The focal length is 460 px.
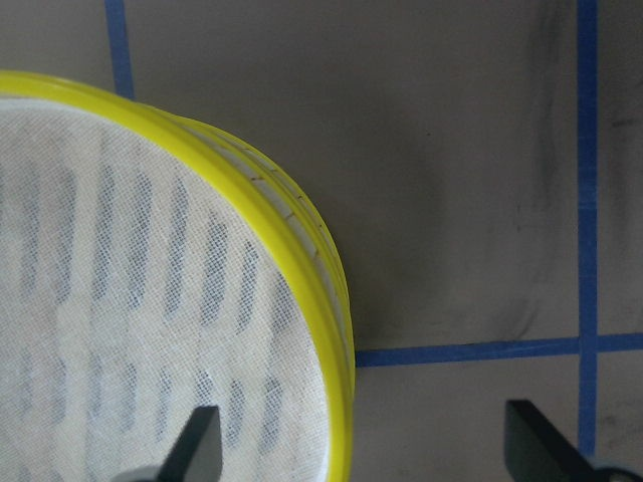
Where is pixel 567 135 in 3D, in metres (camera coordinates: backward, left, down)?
(-0.242, -0.125, -0.054)

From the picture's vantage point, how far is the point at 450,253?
9.95 inches

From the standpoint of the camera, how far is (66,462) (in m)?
0.184

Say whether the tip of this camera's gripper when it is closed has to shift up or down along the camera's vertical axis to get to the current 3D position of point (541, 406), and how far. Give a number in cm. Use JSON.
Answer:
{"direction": "down", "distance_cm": 3.6}

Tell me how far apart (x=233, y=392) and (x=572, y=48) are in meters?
0.231

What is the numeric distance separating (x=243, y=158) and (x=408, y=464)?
20.3cm

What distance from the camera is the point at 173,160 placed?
16.2 centimetres

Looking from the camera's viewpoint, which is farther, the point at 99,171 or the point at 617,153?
the point at 617,153

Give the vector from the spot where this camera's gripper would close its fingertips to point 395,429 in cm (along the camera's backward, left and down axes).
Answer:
(-10.9, -2.8, 5.1)

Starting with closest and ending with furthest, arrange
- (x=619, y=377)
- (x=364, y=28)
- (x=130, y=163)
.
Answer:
(x=130, y=163)
(x=364, y=28)
(x=619, y=377)

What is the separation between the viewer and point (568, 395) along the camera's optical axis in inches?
10.32

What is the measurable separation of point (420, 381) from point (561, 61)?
186mm

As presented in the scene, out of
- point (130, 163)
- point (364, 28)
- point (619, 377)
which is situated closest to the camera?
point (130, 163)

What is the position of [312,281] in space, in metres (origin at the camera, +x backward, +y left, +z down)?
(-0.138, 0.004, 0.013)

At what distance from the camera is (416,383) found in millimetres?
264

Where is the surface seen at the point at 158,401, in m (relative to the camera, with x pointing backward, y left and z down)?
(-0.179, 0.065, 0.063)

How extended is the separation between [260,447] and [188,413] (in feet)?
0.102

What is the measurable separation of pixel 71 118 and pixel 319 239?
99 mm

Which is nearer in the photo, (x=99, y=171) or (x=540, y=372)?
(x=99, y=171)

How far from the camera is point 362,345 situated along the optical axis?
26.1 cm

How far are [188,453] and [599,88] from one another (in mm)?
250

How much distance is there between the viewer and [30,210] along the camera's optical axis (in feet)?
0.554

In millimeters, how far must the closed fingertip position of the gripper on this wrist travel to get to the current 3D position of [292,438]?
35

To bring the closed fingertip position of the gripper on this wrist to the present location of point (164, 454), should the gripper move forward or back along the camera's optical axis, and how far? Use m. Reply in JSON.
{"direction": "forward", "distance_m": 0.022}

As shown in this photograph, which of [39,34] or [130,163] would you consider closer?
[130,163]

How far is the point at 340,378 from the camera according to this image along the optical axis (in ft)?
0.480

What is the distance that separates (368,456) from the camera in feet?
0.893
